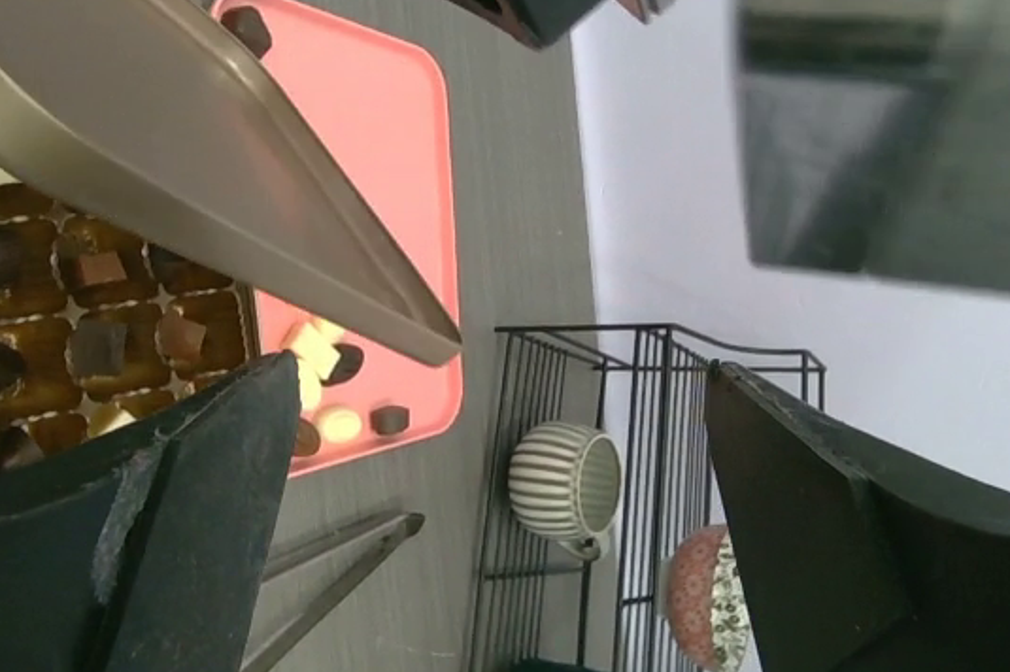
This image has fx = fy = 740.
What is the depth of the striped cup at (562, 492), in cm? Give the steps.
True size ≈ 9.5 cm
Opposite edges: (553, 538), (576, 425)
Size in the image = √((576 − 553)² + (538 − 425)²) = 115 px
Depth = focal length × true size / size in the image = 740 × 9.5 / 115 = 61.1 cm
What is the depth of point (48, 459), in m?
0.09
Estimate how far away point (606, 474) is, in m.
0.65
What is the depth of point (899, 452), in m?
0.09
